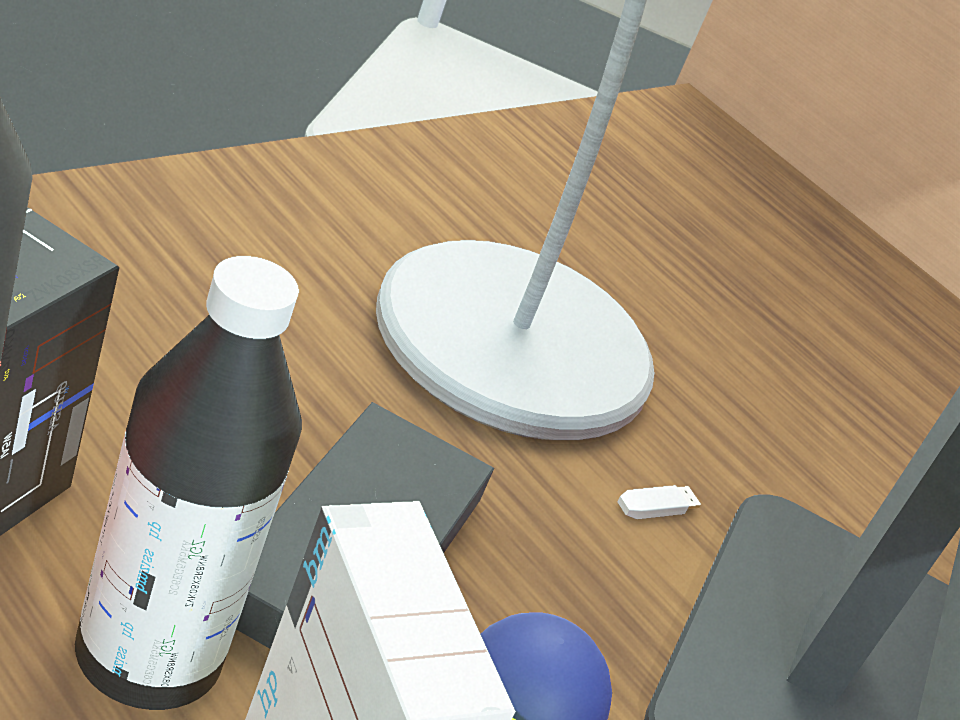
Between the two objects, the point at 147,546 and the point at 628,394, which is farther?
the point at 628,394

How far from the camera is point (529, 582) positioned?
30.13 inches

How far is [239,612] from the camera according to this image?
0.631 metres

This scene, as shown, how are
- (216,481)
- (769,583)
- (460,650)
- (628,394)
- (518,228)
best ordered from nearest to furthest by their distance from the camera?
(460,650) → (216,481) → (769,583) → (628,394) → (518,228)

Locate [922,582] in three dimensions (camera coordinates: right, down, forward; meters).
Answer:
(0.241, 0.121, 0.848)

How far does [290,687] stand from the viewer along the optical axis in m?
0.540

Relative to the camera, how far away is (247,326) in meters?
0.537

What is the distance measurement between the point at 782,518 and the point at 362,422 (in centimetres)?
24.3

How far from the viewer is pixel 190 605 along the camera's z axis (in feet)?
1.969

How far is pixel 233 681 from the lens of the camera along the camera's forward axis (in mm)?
661

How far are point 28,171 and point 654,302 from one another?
57.2 centimetres

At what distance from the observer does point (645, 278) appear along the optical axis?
1.021 m

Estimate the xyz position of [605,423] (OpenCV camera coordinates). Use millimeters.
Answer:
(70, 35, 862)

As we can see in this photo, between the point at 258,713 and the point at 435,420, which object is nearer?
the point at 258,713

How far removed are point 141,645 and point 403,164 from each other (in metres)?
0.494

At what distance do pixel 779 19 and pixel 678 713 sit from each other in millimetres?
663

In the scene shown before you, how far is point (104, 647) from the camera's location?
62.2 centimetres
